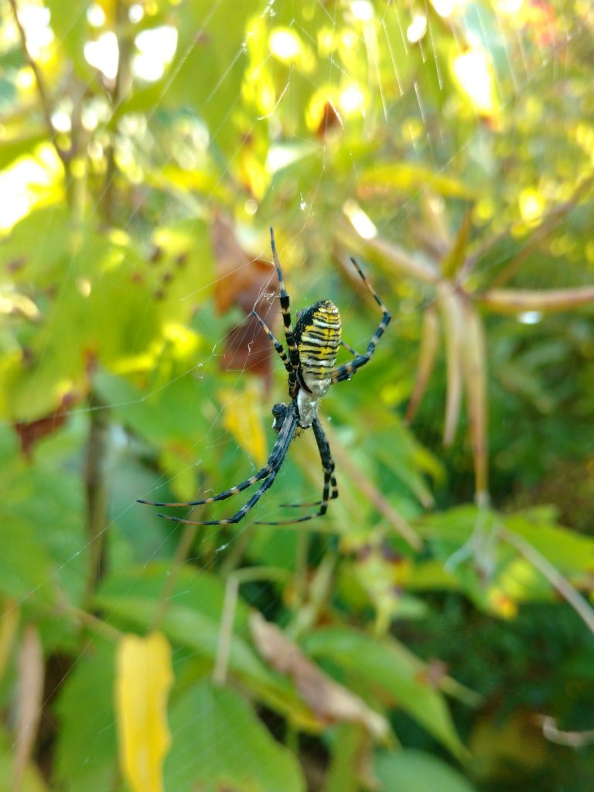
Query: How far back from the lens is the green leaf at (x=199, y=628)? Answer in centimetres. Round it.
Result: About 26 cm
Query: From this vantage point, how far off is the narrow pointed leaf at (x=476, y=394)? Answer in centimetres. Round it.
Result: About 29 cm
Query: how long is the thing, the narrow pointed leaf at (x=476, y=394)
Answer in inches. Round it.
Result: About 2 in
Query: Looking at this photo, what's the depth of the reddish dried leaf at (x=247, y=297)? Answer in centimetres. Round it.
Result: About 24 cm
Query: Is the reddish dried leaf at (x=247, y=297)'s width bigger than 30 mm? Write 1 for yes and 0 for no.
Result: 0
